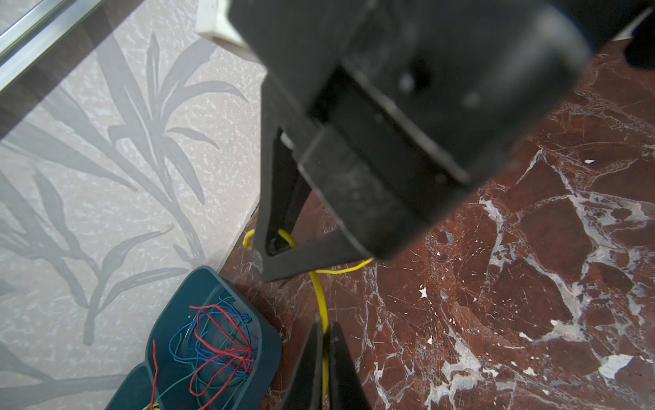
The horizontal offset in the image from the tool tip to the blue two-part bin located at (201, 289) is 24.0 cm left.
